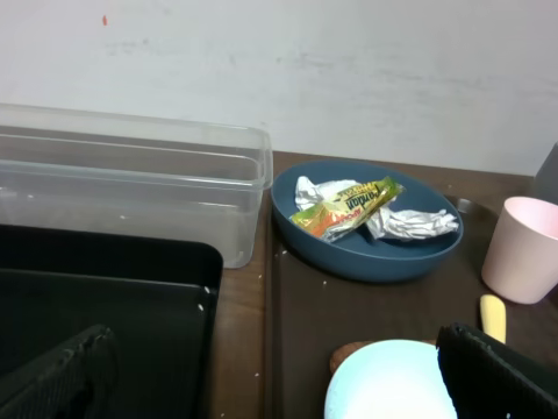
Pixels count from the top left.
Counting everything to the gripper's left as seen by the camera, is the cup one of the things counted?
No.
Turn this picture through a half turn: is the cup then on the left or right of it?
Left.
